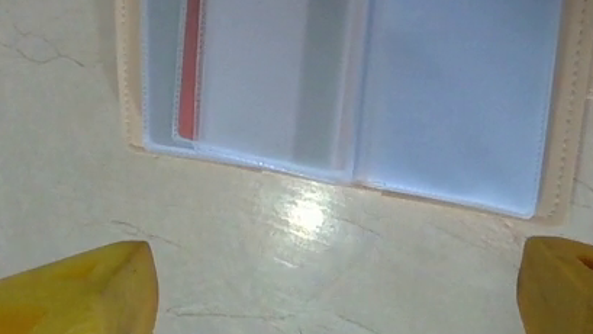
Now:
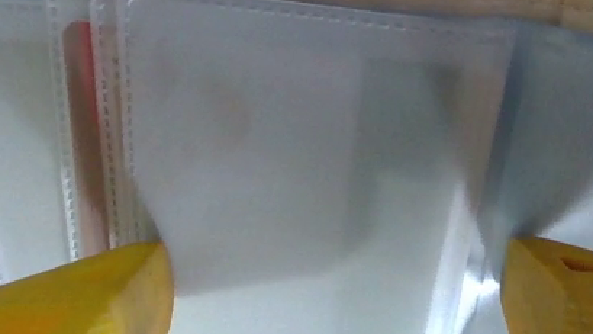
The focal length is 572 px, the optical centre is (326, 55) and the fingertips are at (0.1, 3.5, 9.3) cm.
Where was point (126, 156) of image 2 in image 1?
out of view
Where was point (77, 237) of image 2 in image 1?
[186, 10]
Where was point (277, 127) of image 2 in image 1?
out of view
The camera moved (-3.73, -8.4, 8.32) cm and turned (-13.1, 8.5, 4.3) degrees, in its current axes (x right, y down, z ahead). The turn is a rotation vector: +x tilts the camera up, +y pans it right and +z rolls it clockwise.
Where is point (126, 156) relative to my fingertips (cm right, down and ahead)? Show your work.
In image 1: out of view, so can't triangulate
Depth by eye ≈ 8.8 cm
Right of the camera = (x − centre x) × depth ÷ focal length = (126 − 326) × 8.8 ÷ 572 = -3.1 cm
Down from the camera = (y − centre y) × depth ÷ focal length = (156 − 55) × 8.8 ÷ 572 = 1.6 cm
Offset = (right, down, depth) − fingertips = (-3.1, 1.6, 8.8) − (0.1, 3.5, 9.3) = (-3.2, -1.9, -0.5) cm
Is that point where the fingertips would close? no
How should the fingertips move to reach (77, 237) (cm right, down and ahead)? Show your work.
In image 1: (186, 10)
Lens distortion: small
Corrected for the turn = (186, 10) rotated by (13.1, -8.5, -4.3) degrees = (74, -117)
Disparity in y = -117 − 237 = -354 px
Pixels from centre = -117 − 55 = -172 px
Depth = (focal length × move down − pixels from centre × move ahead) ÷ disparity = (572 × (-8.4) − (-172) × 8.32) ÷ (-354) = (-4804.8 − (-1431.04)) ÷ (-354) = -3373.76 ÷ (-354) = 9.5 cm
Right of the camera = (x − centre x) × depth ÷ focal length = (77 − 326) × 9.5 ÷ 572 = -4.1 cm
Down from the camera = (y − centre y) × depth ÷ focal length = (237 − 55) × 9.5 ÷ 572 = 3.0 cm
Offset = (right, down, depth) − fingertips = (-4.1, 3.0, 9.5) − (0.1, 3.5, 9.3) = (-4.2, -0.5, 0.2) cm
Is that point where the fingertips would close? maybe
